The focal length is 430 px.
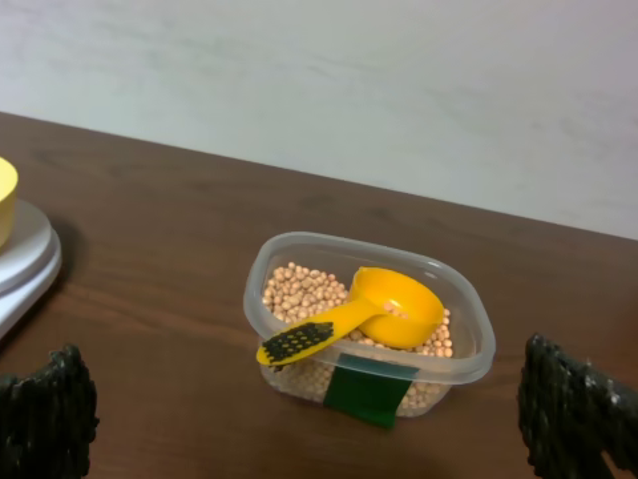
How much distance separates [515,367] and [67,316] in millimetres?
349

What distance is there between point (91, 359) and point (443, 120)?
50.6cm

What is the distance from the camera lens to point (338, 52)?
1.776ft

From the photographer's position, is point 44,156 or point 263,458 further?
point 44,156

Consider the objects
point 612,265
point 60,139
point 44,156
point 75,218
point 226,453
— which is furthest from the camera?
point 612,265

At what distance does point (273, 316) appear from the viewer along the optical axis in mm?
243

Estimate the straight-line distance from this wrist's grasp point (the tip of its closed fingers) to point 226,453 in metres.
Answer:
0.182

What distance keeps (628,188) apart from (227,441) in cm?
66.8

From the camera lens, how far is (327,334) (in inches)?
9.13

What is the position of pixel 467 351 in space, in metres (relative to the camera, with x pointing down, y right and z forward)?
(0.073, 0.095, 0.283)

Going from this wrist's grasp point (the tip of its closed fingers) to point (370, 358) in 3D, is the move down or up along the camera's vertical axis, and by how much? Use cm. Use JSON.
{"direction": "down", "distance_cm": 3.1}

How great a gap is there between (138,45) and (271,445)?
50.1 cm

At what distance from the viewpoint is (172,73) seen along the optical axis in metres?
0.549

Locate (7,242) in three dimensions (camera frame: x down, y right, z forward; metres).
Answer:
(0.002, -0.225, 0.299)

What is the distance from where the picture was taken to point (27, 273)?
291 mm

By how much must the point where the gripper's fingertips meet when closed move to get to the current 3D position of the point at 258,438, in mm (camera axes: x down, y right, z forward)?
(86, -32, 164)

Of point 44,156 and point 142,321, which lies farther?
point 44,156

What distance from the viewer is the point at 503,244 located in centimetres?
57.5

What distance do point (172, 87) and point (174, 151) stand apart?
84 mm

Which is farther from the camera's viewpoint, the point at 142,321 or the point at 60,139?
the point at 60,139

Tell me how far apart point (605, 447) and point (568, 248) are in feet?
2.029

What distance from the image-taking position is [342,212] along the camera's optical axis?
1.784ft

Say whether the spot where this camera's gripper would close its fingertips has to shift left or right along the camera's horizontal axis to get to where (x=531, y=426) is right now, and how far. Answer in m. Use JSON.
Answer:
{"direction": "right", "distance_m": 0.048}

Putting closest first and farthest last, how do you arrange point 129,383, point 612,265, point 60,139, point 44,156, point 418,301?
point 129,383 < point 418,301 < point 44,156 < point 60,139 < point 612,265

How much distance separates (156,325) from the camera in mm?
316

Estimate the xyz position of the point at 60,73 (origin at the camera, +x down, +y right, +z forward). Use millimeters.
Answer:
(-219, -341, 547)

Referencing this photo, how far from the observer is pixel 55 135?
0.554 meters
